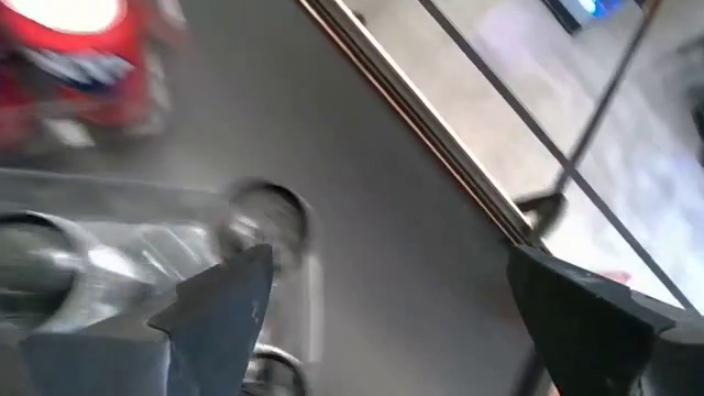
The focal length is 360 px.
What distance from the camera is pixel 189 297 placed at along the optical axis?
7.1cm

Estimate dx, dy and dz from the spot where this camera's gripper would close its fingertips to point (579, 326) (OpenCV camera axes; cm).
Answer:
(3.8, 0.9, -3.2)

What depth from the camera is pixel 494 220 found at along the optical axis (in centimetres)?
48.7

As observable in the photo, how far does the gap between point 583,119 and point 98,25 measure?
101.47 inches

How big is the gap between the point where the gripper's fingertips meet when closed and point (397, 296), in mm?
307

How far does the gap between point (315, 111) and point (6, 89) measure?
257mm

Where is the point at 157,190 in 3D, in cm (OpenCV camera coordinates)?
(-17.9, -0.9, 32.1)

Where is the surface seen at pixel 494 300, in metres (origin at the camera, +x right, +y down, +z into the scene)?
(0.177, 0.129, 0.457)

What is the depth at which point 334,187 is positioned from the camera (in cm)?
39.9

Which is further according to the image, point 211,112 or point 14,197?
point 211,112

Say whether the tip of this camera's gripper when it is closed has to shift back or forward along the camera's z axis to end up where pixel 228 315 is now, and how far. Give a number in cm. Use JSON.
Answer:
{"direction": "back", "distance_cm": 3.2}

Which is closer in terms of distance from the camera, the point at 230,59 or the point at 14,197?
the point at 14,197

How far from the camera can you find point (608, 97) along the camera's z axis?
7.888 feet

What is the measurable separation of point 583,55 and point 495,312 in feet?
8.53

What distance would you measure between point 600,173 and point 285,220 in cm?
250.5

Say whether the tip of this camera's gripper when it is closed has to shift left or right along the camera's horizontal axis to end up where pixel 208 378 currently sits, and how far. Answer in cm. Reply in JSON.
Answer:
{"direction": "left", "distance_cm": 4.0}

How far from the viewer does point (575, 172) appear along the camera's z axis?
6.754 feet

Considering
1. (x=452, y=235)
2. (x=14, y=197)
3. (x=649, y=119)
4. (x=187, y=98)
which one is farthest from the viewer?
(x=649, y=119)

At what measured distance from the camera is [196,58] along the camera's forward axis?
1.188ft

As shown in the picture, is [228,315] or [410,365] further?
[410,365]

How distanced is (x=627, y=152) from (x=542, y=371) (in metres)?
2.55

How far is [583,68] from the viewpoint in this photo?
7.673 ft

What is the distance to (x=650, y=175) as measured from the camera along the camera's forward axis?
7.996 ft

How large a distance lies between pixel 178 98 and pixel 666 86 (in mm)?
3647

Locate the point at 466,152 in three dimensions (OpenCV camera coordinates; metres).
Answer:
(0.145, -0.063, 0.466)

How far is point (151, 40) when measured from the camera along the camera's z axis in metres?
0.35

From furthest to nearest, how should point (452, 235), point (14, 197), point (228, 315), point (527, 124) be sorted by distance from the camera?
point (527, 124) → point (452, 235) → point (14, 197) → point (228, 315)
